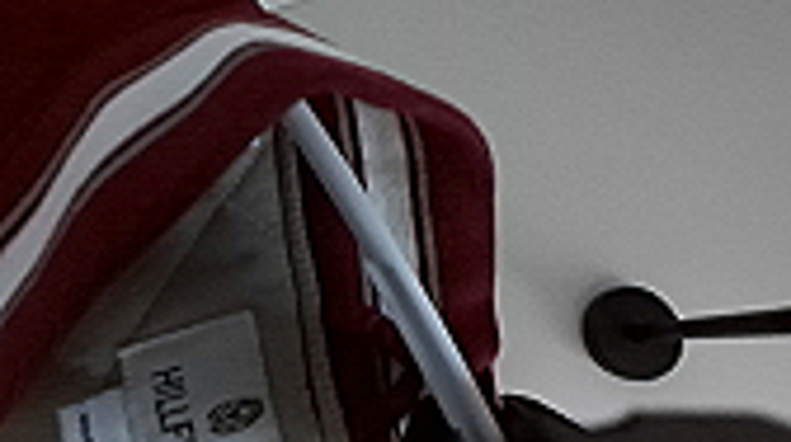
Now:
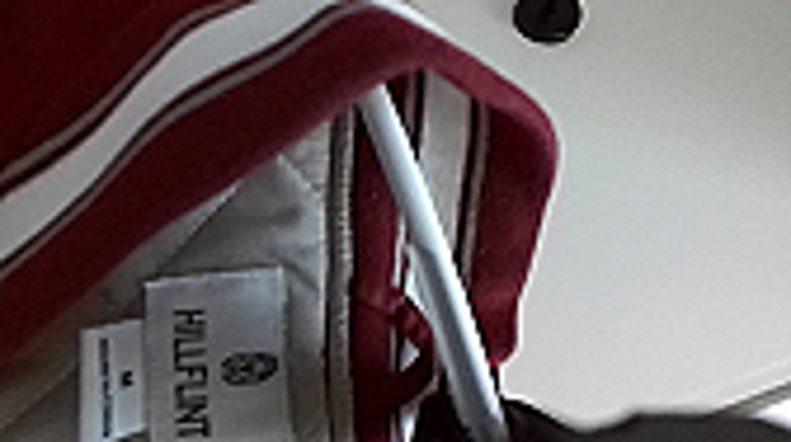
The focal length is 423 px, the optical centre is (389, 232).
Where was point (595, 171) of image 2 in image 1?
[548, 215]
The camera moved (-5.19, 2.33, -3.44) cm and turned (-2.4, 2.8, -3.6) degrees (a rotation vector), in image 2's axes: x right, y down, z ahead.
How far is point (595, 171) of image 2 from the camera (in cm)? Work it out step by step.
In image 1: (548, 215)
Lens distortion: small
Corrected for the turn = (548, 215) rotated by (2.4, -2.8, 3.6) degrees = (526, 207)
Disparity in x = 526 − 595 = -69 px
Pixels from centre = 526 − 389 = 137 px
Depth = (focal length × move right − pixels from centre × move ahead) / disparity = (423 × (-5.19) − 137 × (-3.44)) / (-69) = (-2195.37 − (-471.28)) / (-69) = -1724.09 / (-69) = 25.0 cm
